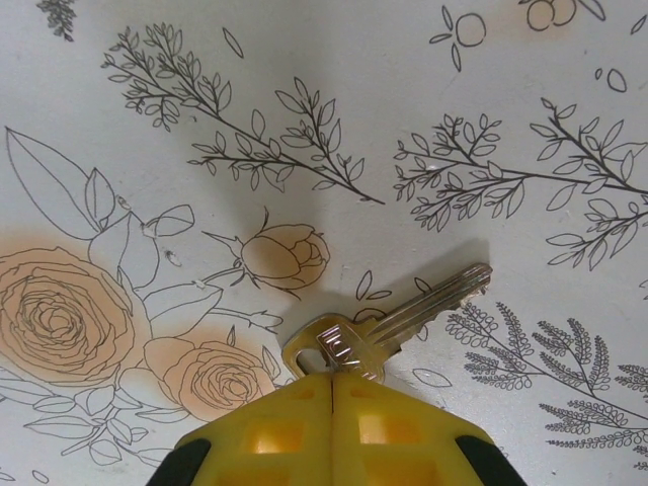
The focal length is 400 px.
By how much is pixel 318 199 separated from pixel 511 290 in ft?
0.163

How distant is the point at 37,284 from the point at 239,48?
0.070m

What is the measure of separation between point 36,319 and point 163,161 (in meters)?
0.052

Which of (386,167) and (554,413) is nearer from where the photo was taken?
(386,167)

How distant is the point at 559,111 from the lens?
7.7 cm

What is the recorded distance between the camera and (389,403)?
7.4cm

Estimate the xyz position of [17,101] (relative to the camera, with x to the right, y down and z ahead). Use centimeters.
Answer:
(-6.0, -2.7, 7.6)

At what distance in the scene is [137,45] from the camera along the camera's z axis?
0.238ft

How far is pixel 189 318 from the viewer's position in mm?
93

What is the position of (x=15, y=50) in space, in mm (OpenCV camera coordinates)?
(-58, -36, 73)

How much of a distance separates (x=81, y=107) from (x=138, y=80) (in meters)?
0.013

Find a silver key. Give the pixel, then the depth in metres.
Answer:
[405, 314], 0.093 metres

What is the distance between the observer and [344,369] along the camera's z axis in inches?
3.73

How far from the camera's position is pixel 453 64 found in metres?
0.074

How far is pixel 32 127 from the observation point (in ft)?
0.254

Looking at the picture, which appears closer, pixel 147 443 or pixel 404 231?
pixel 404 231

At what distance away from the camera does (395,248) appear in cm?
8.7
